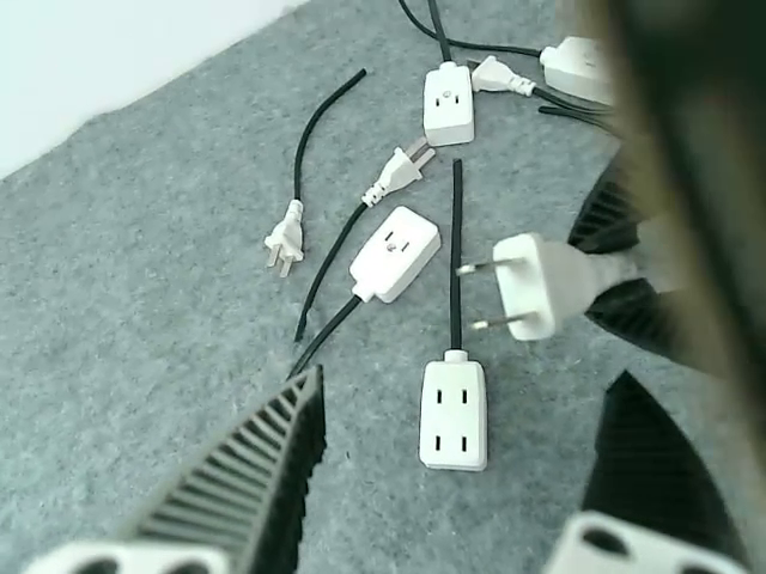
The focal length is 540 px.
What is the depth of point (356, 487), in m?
0.268
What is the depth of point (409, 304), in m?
0.303
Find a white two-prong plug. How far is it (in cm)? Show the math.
Pixel: (285, 239)
Edges: (266, 239), (302, 238)
Apparent size = √((302 - 266)² + (239 - 238)²) = 36 px
Physical size ≈ 2.2 cm
Distance from the camera = focal length × physical size / apparent size = 540 × 2.2 / 36 = 33.0 cm
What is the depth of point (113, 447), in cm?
31.4
